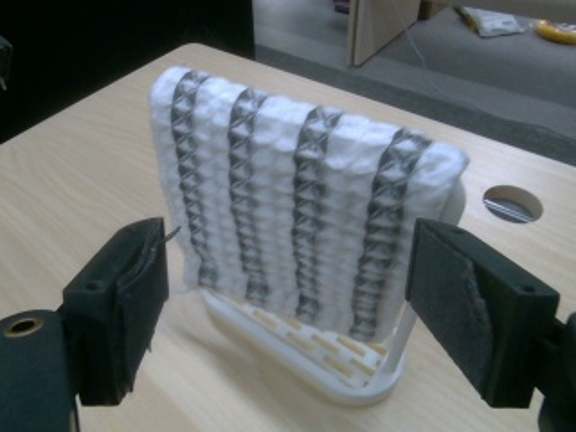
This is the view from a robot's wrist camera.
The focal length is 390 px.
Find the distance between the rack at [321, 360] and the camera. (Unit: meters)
~0.272 m

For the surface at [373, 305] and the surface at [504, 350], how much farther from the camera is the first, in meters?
~0.131 m

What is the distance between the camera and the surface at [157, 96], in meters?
~0.181 m

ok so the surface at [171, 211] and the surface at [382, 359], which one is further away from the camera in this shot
the surface at [382, 359]

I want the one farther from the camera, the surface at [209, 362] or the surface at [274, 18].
the surface at [274, 18]

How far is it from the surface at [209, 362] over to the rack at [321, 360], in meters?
~0.084 m

